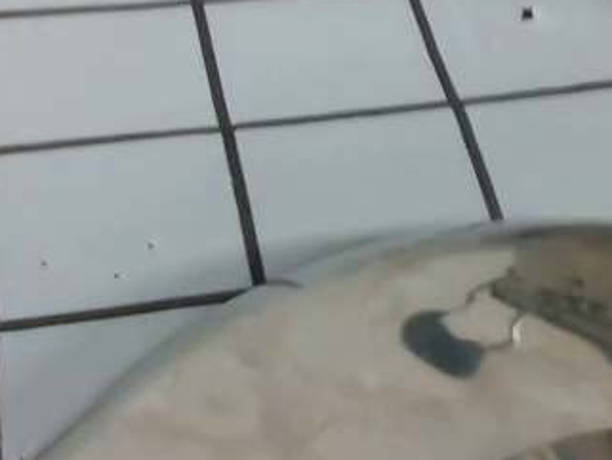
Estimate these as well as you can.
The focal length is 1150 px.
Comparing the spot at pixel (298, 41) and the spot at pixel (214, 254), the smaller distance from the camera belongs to the spot at pixel (214, 254).
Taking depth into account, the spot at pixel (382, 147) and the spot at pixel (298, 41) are 1.4 in apart.
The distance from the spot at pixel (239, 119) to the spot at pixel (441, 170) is 1.7 in.
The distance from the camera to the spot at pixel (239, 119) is 9.2 in.
